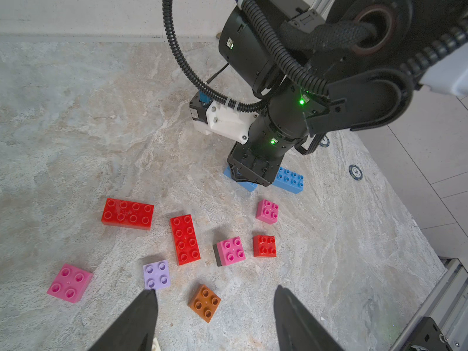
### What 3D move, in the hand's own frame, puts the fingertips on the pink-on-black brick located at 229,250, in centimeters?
1.9 cm right, 12.5 cm down and 15.4 cm forward

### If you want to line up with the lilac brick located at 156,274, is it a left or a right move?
left

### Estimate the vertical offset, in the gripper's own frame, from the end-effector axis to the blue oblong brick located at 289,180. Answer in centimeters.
7.6 cm down

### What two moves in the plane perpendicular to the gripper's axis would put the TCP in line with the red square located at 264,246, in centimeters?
7.7 cm right and 14.0 cm down

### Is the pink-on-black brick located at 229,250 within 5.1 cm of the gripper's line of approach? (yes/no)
no

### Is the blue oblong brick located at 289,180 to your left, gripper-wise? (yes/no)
no

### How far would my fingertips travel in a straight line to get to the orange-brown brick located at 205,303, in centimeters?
around 18.7 cm

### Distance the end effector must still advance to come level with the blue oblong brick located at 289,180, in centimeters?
around 27.3 cm

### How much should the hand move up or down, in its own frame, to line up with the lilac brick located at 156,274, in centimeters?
12.1 cm down

